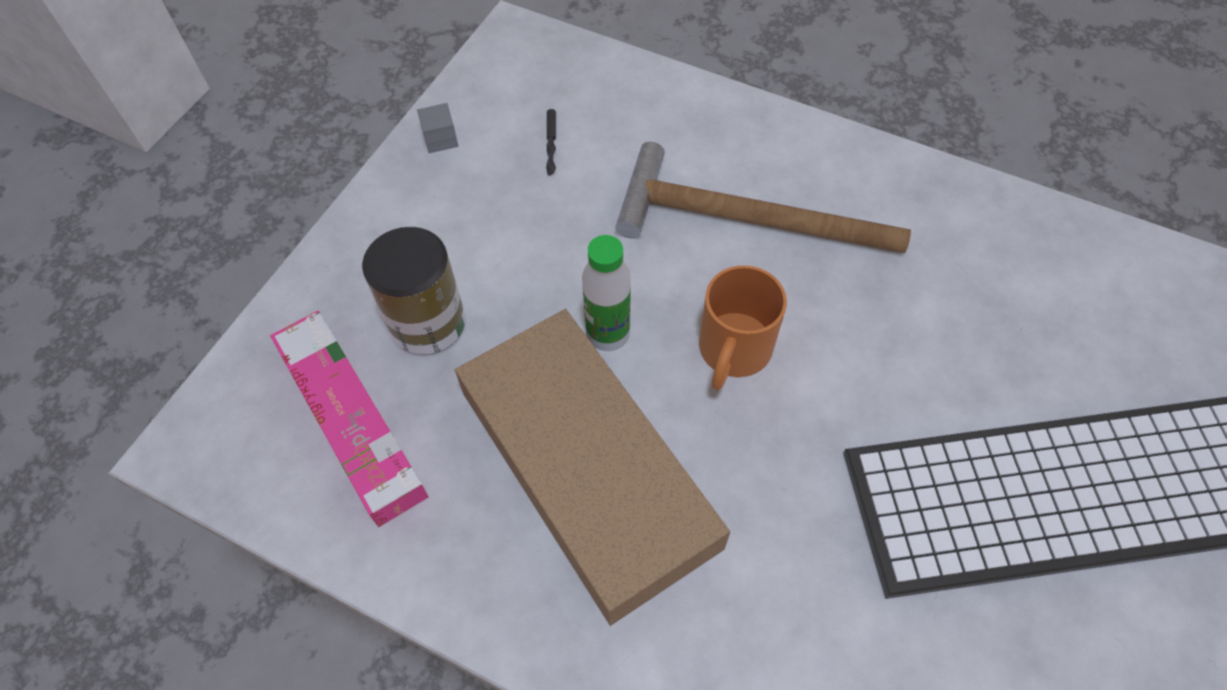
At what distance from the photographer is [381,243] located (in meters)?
0.775

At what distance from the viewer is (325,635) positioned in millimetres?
1368

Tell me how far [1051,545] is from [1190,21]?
1.842m

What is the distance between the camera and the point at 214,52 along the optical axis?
2007mm

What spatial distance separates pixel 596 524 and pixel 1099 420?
45.9cm

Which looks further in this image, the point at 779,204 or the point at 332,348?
the point at 779,204

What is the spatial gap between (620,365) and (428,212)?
0.273 metres

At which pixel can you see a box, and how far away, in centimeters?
(349, 419), 77.6 centimeters

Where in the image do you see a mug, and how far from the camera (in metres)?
(743, 310), 0.855 metres

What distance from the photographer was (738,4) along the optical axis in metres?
2.067

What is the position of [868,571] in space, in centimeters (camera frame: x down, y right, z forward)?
(18.9, 21.3, 73.9)

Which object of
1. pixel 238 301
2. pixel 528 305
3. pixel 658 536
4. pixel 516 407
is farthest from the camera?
pixel 238 301

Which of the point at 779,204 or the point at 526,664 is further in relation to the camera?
the point at 779,204

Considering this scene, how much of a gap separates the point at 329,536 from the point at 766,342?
0.414 metres

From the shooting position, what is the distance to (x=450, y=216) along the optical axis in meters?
0.928

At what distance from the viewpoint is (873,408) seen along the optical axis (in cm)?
81.3

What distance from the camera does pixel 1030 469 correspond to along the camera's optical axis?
2.508 ft

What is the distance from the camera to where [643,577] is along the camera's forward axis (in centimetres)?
68.7

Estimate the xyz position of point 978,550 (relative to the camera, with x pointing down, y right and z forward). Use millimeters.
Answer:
(169, 300, 730)
